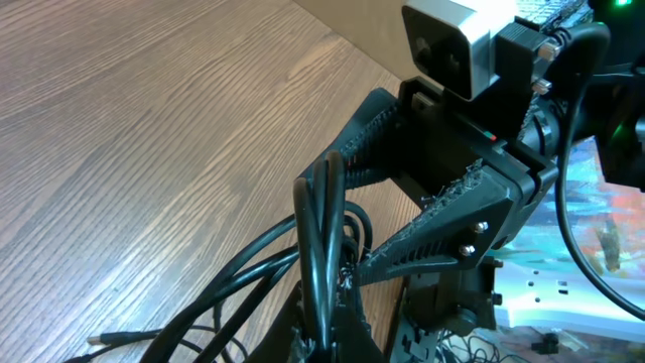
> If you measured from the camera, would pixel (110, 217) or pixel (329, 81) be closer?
pixel (110, 217)
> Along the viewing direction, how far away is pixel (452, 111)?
18.2 cm
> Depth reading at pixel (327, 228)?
8.8 cm
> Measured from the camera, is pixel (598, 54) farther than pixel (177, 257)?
no
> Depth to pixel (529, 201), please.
15.7 cm
